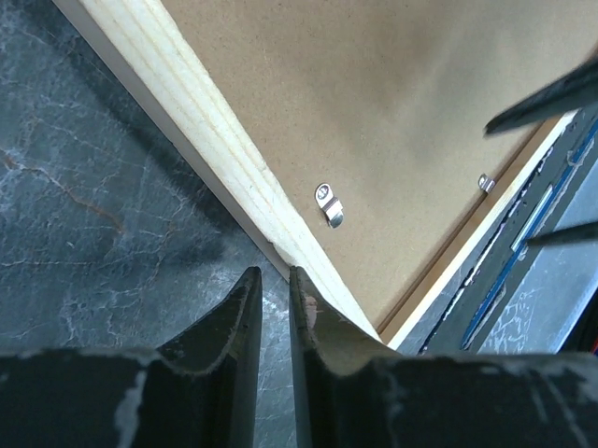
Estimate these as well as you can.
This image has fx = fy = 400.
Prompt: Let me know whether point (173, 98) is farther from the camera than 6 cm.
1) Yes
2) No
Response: 1)

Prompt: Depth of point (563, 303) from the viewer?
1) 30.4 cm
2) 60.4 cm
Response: 2)

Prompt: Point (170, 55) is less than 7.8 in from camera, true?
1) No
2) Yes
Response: 2)

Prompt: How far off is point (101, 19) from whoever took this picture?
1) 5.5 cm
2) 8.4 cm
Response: 2)

